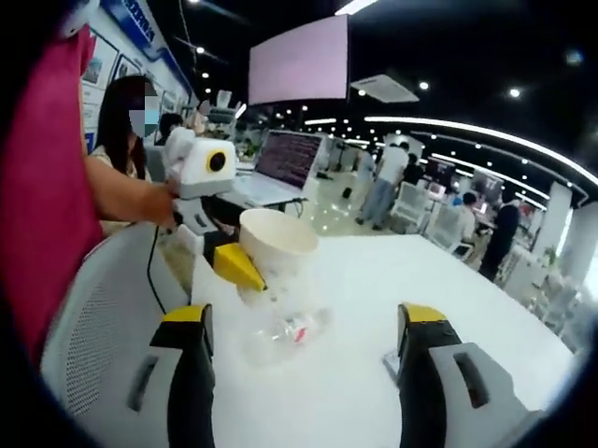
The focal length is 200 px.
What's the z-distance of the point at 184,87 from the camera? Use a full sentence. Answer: The distance between the lens and the point at 184,87 is 119.5 in.
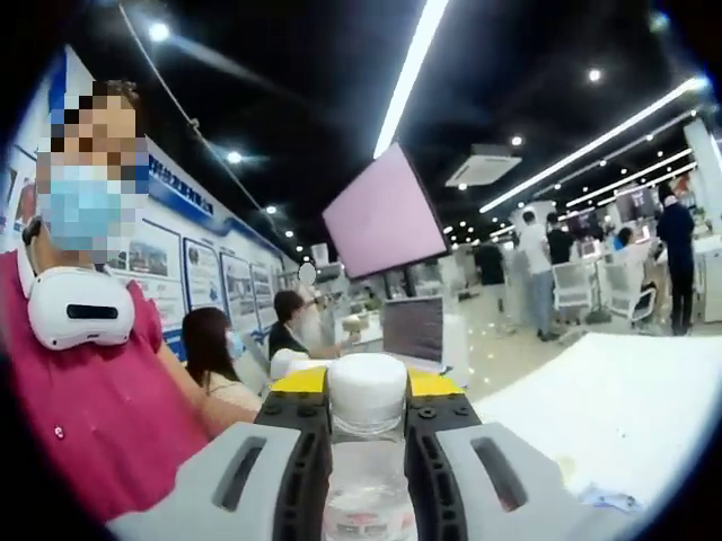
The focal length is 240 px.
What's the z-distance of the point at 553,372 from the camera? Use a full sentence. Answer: The distance between the lens and the point at 553,372 is 23.8 in.
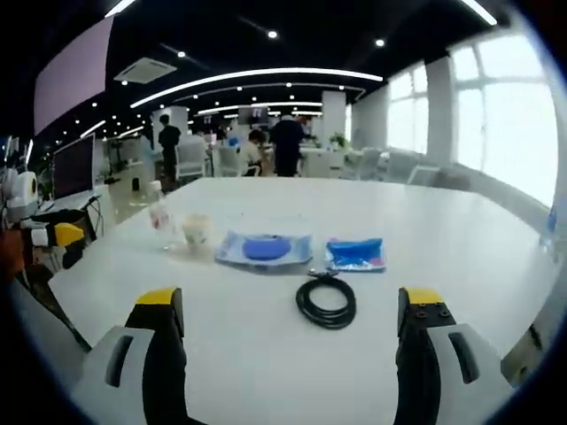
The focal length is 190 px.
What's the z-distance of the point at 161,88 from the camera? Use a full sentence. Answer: The distance between the lens and the point at 161,88 is 124.6 in.
